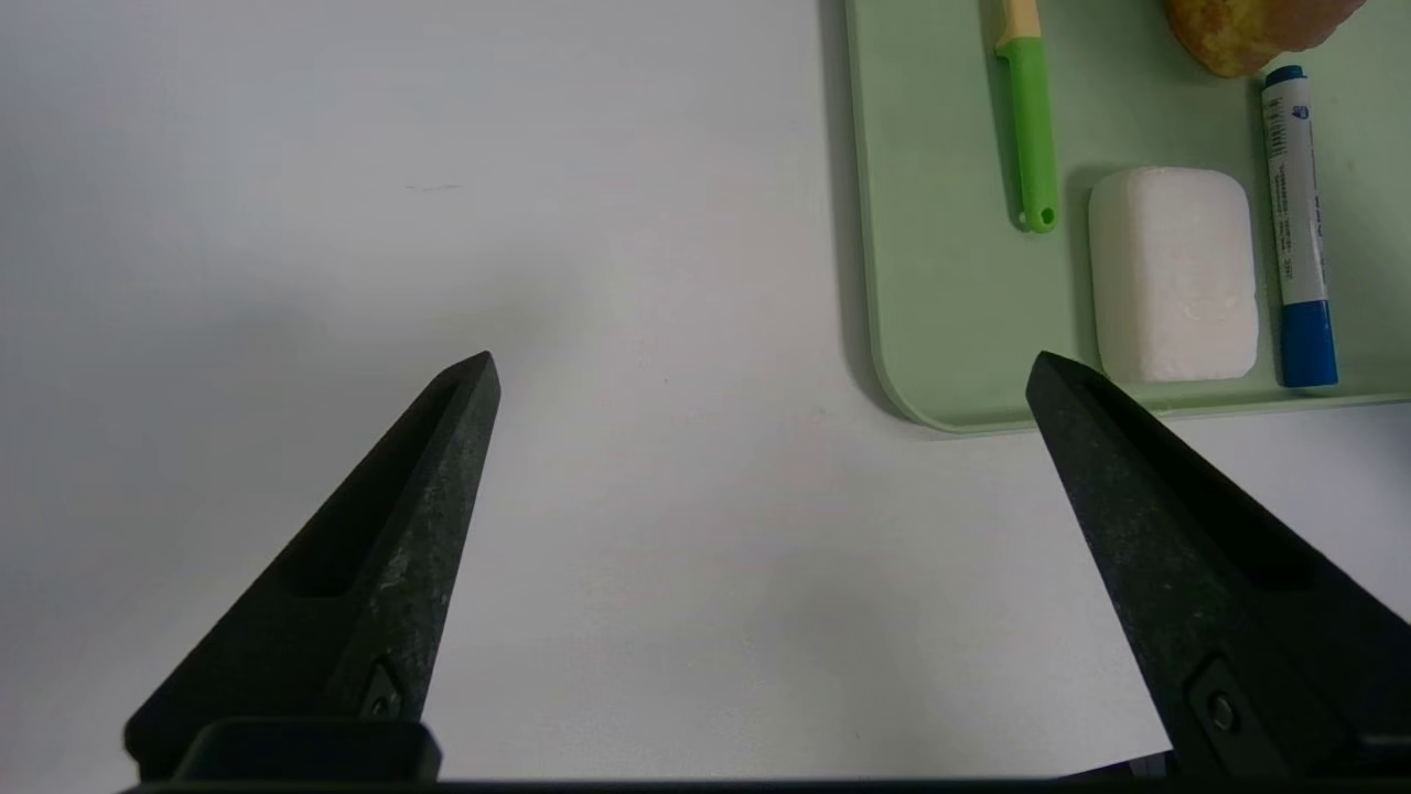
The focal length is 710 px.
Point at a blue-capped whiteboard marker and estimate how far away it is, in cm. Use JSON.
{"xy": [1310, 362], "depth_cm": 31.4}
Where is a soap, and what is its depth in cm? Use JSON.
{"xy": [1169, 213], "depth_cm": 27.9}
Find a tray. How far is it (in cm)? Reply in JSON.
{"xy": [977, 285], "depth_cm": 28.5}
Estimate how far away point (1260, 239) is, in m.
0.325
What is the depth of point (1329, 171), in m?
0.338
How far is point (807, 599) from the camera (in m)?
0.262
